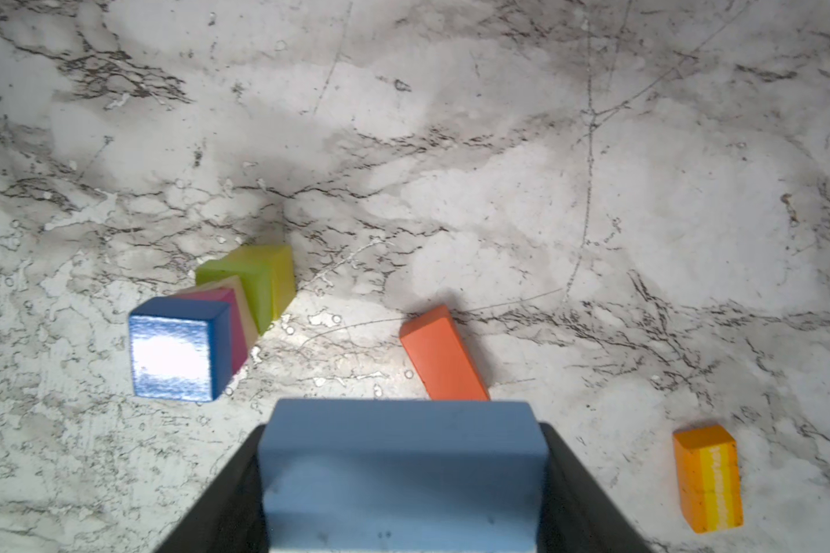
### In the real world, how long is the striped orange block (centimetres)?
6.0

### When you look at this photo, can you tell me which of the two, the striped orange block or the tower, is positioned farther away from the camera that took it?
striped orange block

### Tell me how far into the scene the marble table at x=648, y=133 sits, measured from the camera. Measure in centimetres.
20.1

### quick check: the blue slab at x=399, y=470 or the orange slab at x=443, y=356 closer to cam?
blue slab

